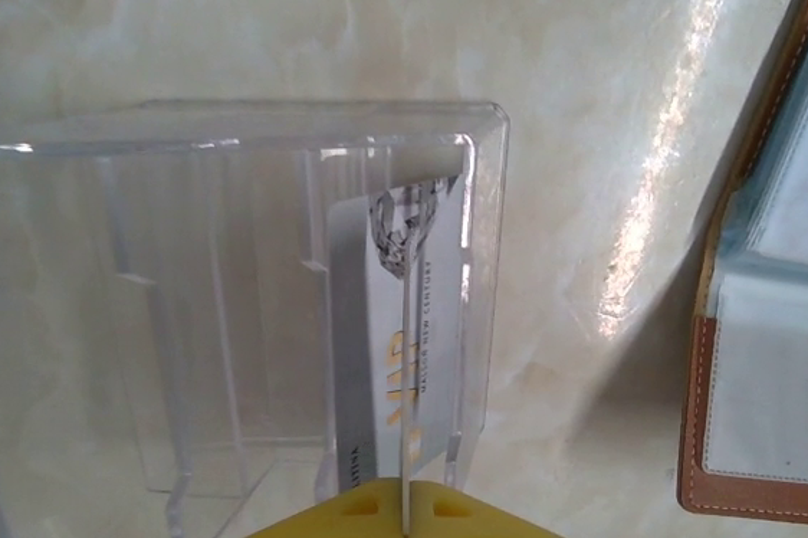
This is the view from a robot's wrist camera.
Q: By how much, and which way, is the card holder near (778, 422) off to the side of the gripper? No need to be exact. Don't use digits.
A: Eleven centimetres to the right
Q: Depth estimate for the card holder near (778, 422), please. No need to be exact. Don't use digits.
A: Seventeen centimetres
